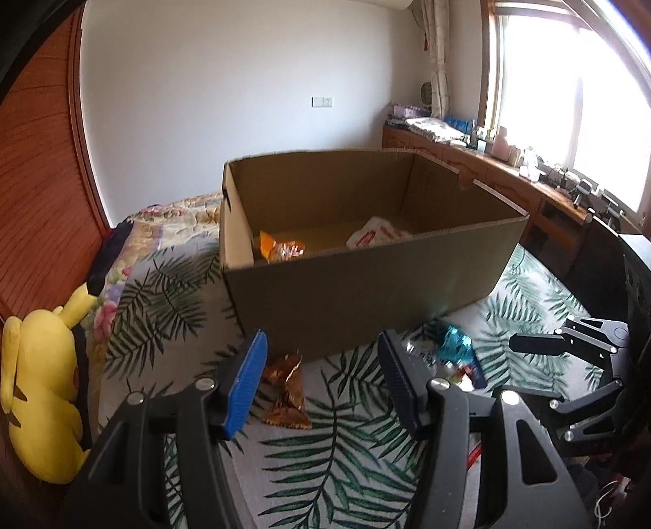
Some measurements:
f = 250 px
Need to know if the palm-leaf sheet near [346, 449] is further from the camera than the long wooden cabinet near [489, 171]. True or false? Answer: false
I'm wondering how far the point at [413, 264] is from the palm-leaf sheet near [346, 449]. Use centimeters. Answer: around 14.9 cm
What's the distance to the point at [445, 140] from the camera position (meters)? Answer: around 1.432 m
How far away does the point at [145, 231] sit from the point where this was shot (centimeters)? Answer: around 82.4 cm
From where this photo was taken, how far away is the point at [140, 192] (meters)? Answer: around 1.564 m
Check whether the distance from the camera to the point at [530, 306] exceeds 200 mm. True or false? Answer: true
